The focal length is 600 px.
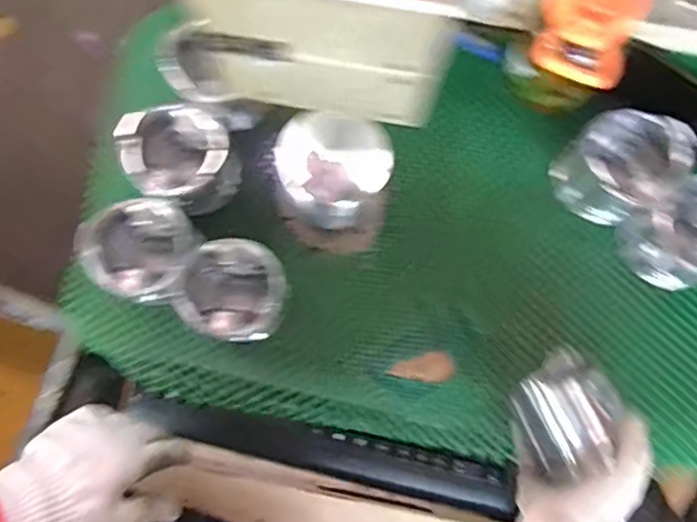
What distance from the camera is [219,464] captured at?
656 mm

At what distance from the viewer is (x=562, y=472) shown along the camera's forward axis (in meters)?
0.52

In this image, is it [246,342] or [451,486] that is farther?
[451,486]

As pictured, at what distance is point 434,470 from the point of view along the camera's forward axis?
66.0 centimetres

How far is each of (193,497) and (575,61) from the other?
0.56 m

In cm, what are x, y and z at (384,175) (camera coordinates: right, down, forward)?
(3.0, -7.4, 52.4)

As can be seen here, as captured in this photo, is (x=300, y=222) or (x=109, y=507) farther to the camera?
(x=300, y=222)

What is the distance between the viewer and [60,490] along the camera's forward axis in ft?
1.36

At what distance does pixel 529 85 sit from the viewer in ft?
2.14

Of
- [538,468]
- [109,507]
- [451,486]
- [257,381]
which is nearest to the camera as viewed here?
[109,507]

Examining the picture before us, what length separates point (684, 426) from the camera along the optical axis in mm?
634

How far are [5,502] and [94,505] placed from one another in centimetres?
5.8

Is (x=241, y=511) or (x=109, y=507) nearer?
(x=109, y=507)

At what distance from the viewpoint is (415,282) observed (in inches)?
24.03

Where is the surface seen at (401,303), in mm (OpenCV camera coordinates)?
(53, 43, 608)

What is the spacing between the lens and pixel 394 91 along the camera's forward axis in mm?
262

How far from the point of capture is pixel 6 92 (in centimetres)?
146.8

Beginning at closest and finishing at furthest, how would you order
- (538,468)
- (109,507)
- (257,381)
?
(109,507) → (538,468) → (257,381)

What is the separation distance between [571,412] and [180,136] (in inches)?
17.25

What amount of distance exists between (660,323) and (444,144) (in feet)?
0.95

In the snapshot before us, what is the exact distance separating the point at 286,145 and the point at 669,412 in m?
0.48

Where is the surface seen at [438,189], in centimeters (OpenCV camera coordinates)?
(9.3, -7.4, 63.4)

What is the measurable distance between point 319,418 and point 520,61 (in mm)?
418
